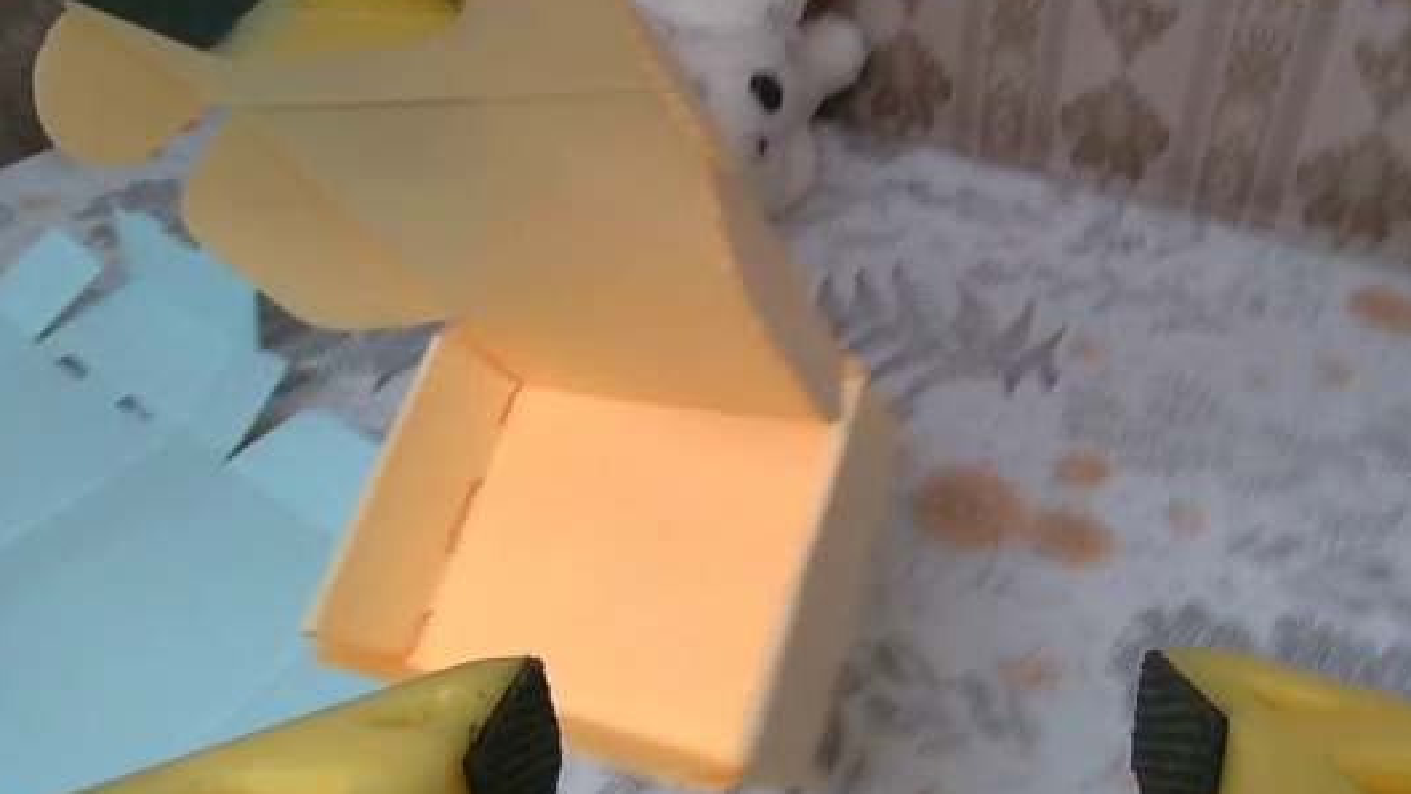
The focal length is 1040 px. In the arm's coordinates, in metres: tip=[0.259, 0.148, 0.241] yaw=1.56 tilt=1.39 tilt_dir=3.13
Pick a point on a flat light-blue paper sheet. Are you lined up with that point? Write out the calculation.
Flat light-blue paper sheet: pixel (110, 520)
Going straight down, the gripper lands: below the image
Error right in the image ≈ -0.286 m
Error up in the image ≈ 0.228 m
Image right, in the arm's axes = (cos(yaw), sin(yaw)) = (cos(1.56), sin(1.56)) = (0.011, 1.000)
Image up, in the arm's axes = (-sin(yaw), cos(yaw)) = (-1.000, 0.011)
Move = error right × image right + error up × image up = -0.286 × (0.011, 1.000) + 0.228 × (-1.000, 0.011) = (-0.231, -0.283) m
Target = tip + move = (0.259, 0.148) + (-0.231, -0.283) = (0.028, -0.135) m
Length of the move = √((-0.231)² + (-0.283)²) = 0.365 m
Lined up (within 0.02 m)? 0.365 ≥ 0.02, so no
